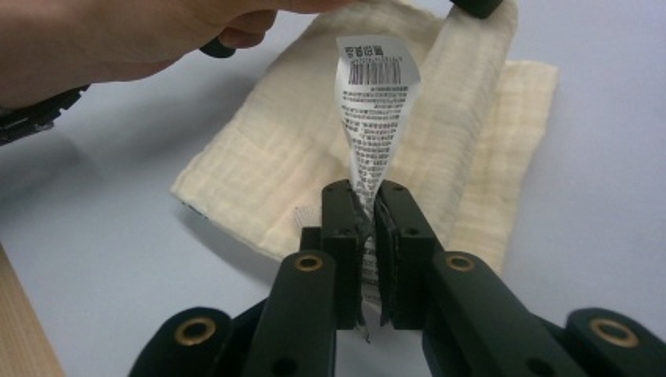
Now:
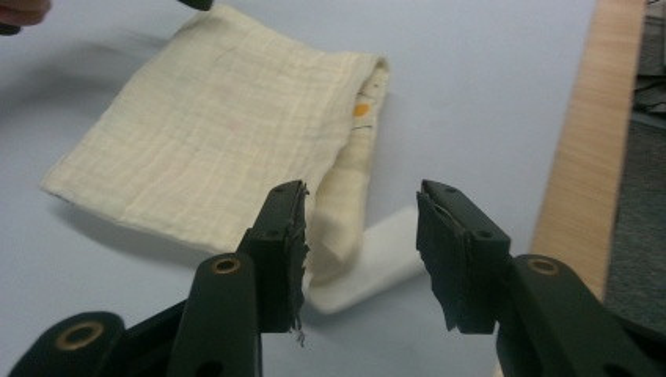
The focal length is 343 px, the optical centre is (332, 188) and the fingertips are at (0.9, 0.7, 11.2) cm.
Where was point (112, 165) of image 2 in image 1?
[250, 174]
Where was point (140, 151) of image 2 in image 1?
[281, 158]
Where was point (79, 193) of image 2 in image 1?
[214, 207]
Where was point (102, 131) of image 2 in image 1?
[239, 131]
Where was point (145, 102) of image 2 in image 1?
[282, 95]
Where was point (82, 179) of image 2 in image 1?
[217, 190]
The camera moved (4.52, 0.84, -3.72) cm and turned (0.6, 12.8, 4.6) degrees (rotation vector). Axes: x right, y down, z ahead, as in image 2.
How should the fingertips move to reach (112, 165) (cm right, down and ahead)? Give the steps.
Match in image 1: (250, 174)
Lens distortion: small
Without the rotation = (250, 174) rotated by (-0.6, -12.8, -4.6) degrees = (162, 187)
Shift in x = 162 − 112 = 50 px
Pixels from centre = 162 − 332 = -170 px
Depth = (focal length × move right − pixels from centre × move ahead) / shift = (343 × 4.52 − (-170) × (-3.72)) / 50 = (1550.36 − 632.4) / 50 = 917.96 / 50 = 18.4 cm
Right of the camera = (x − centre x) × depth / focal length = (112 − 332) × 18.4 / 343 = -11.8 cm
Down from the camera = (y − centre y) × depth / focal length = (165 − 188) × 18.4 / 343 = -1.2 cm
Offset = (right, down, depth) − fingertips = (-11.8, -1.2, 18.4) − (0.9, 0.7, 11.2) = (-12.7, -1.9, 7.2) cm
Would the fingertips close on that exact spot? no
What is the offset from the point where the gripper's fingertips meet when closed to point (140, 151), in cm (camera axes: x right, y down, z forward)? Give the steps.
Match in image 1: (281, 158)
Lens distortion: small
Without the rotation = (281, 158) rotated by (-0.6, -12.8, -4.6) degrees = (196, 168)
Shift in x = 196 − 140 = 56 px
Pixels from centre = 196 − 332 = -136 px
Depth = (focal length × move right − pixels from centre × move ahead) / shift = (343 × 4.52 − (-136) × (-3.72)) / 56 = (1550.36 − 505.92) / 56 = 1044.44 / 56 = 18.7 cm
Right of the camera = (x − centre x) × depth / focal length = (140 − 332) × 18.7 / 343 = -10.5 cm
Down from the camera = (y − centre y) × depth / focal length = (151 − 188) × 18.7 / 343 = -2.0 cm
Offset = (right, down, depth) − fingertips = (-10.5, -2.0, 18.7) − (0.9, 0.7, 11.2) = (-11.4, -2.7, 7.5) cm
Would the fingertips close on that exact spot? no
